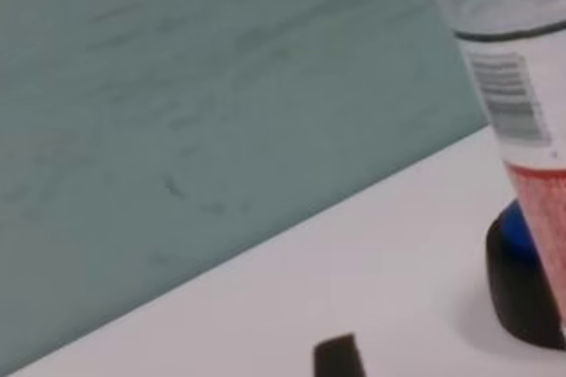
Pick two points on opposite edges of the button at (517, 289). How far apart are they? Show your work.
True size ~ 4.6 cm
Edge pixels: (495, 222), (537, 346)
Size in pixels = sqrt((537 - 495)**2 + (346 - 222)**2) = 131 px
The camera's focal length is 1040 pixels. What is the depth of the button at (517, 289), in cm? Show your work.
Depth = focal length * true size / size in pixels = 1040 * 4.6 / 131 = 36.5 cm
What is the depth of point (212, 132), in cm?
52.4
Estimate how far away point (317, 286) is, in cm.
46.6
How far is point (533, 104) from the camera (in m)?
0.250
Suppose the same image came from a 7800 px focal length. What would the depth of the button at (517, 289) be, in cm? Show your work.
Depth = focal length * true size / size in pixels = 7800 * 4.6 / 131 = 273.9 cm
